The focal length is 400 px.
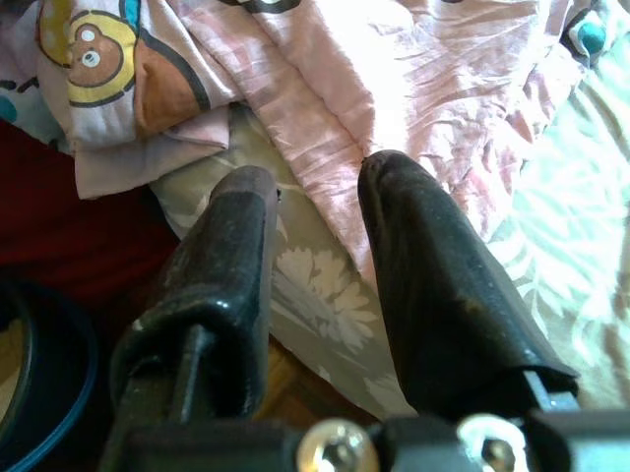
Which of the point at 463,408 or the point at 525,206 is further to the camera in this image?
the point at 525,206

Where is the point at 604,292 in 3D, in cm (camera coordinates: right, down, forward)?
(20.6, 4.2, 27.3)

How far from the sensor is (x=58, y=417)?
0.450 meters

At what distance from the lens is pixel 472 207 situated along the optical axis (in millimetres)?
287

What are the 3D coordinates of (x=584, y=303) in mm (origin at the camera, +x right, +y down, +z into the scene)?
(190, 50, 271)

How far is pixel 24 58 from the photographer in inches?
15.25

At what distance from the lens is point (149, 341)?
0.067 m

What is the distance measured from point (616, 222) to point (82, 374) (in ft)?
1.962

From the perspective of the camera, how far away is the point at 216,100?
0.333 meters

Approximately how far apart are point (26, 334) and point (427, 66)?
502 mm

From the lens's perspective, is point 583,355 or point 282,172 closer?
point 583,355

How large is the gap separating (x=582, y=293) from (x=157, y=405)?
0.990 ft

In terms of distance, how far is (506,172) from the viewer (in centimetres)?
30.2

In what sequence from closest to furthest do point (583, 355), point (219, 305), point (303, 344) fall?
point (219, 305) → point (583, 355) → point (303, 344)

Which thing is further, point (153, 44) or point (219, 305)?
point (153, 44)

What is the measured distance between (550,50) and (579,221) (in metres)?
0.155

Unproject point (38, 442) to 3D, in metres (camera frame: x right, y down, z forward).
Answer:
(-0.297, 0.229, 0.429)

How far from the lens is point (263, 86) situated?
0.336 metres

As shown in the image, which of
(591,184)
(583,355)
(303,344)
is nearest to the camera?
(583,355)

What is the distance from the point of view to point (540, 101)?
0.327 metres

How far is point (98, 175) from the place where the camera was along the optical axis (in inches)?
14.69

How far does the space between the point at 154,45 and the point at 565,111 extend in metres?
0.354

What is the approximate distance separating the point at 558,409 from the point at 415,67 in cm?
32.4
